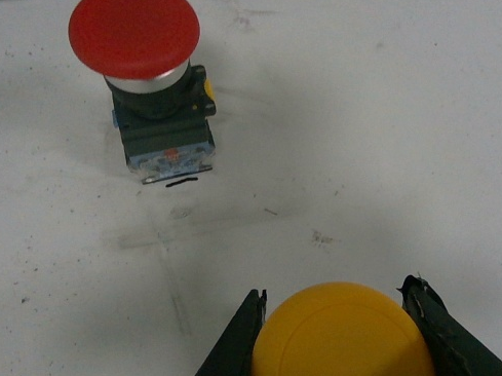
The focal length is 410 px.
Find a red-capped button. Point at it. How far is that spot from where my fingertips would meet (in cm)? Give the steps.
Where the fingertips would meet: pixel (316, 296), depth ≈ 10.0 cm
Red-capped button: pixel (133, 30), depth ≈ 12.8 cm
Ahead = object depth − fingertip depth = 12.8 − 10.0 = 2.8 cm
Right of the fingertips ≈ -5.5 cm
Down from the fingertips ≈ -7.7 cm
Total distance = √(ahead² + right² + down²) = √(2.8² + (-5.5)² + (-7.7)²) = 9.9 cm
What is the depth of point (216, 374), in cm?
7.3
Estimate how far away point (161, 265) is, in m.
0.172
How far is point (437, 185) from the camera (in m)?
0.199
